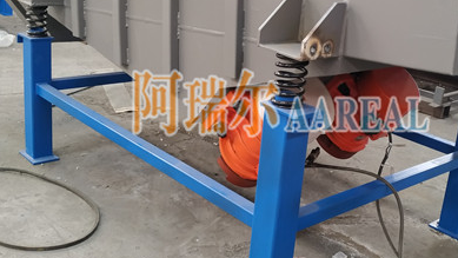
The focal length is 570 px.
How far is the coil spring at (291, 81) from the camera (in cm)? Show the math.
Opposite edges: (292, 58), (287, 109)
Real size: about 15.4 cm
Size in the image = sqrt((292 - 287)^2 + (109 - 58)^2) = 51 px
Distance from the camera = focal length * real size / size in the image = 570 * 15.4 / 51 = 172.1 cm
